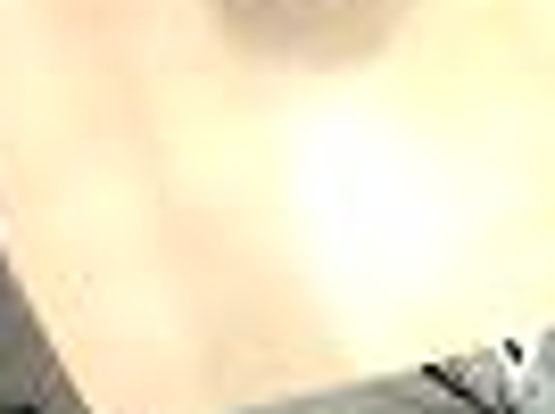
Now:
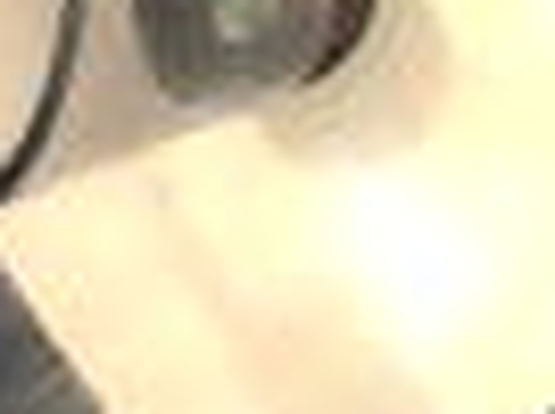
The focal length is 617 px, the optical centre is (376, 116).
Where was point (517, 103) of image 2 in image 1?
[478, 40]
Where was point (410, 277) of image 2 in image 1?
[337, 194]
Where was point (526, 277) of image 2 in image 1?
[451, 217]
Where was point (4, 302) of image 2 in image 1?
out of view
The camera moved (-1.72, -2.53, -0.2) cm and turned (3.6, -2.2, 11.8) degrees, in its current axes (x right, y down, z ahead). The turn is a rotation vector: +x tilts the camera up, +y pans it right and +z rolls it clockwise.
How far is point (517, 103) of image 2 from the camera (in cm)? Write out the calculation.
Same point in image 1: (478, 40)
Lens distortion: small
Corrected for the turn = (478, 40) rotated by (-3.6, 2.2, -11.8) degrees = (488, 57)
Disparity in y = 57 - 103 = -46 px
Pixels from centre = 57 - 116 = -59 px
Depth = (focal length * move down - pixels from centre * move ahead) / disparity = (617 * (-2.53) - (-59) * (-0.2)) / (-46) = (-1561.01 - 11.8) / (-46) = -1572.81 / (-46) = 34.2 cm
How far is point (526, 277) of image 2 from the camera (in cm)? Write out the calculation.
Same point in image 1: (451, 217)
Lens distortion: too large to triangulate
Estimated depth ≈ 35.4 cm
